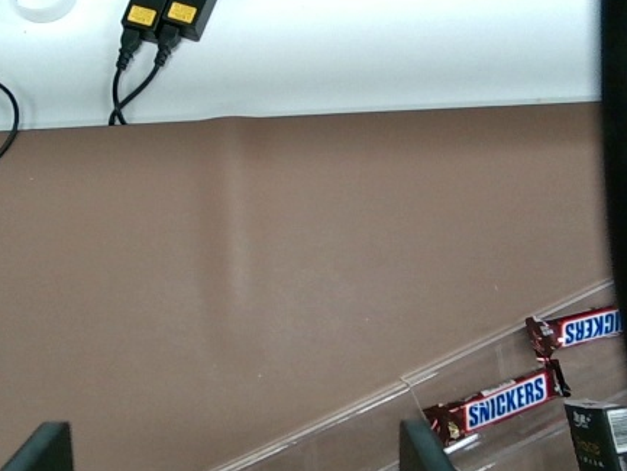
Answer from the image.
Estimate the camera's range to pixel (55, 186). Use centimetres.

roughly 61 centimetres

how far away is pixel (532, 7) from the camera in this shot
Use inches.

roughly 27 inches

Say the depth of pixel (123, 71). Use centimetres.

roughly 63 centimetres

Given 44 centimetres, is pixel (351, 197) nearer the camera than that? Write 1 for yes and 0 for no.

0

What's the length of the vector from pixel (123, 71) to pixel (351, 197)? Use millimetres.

roughly 291 millimetres

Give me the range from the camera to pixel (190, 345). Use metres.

roughly 0.57 metres

